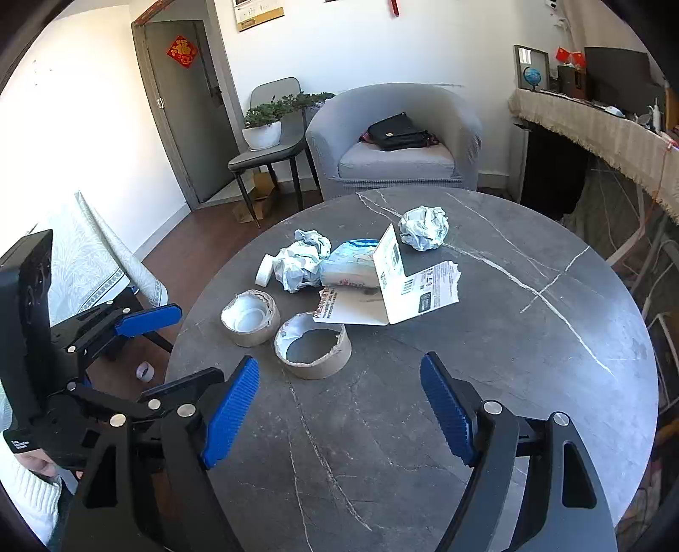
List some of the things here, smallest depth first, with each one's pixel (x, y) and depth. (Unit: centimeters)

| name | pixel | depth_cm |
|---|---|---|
| brown cardboard ring | [331, 363] | 16.6 |
| white cardboard piece | [400, 297] | 19.2 |
| blue tissue pack | [352, 264] | 20.1 |
| brown cardboard ring | [270, 323] | 20.6 |
| crumpled paper ball | [297, 266] | 22.3 |
| crumpled paper ball | [424, 228] | 23.0 |
| white bottle cap | [265, 272] | 23.5 |
| gray chair | [345, 165] | 98.6 |
| black bag | [398, 132] | 104.2 |
| potted green plant | [262, 130] | 114.4 |
| gray chair | [293, 142] | 118.9 |
| cardboard box | [264, 195] | 172.9 |

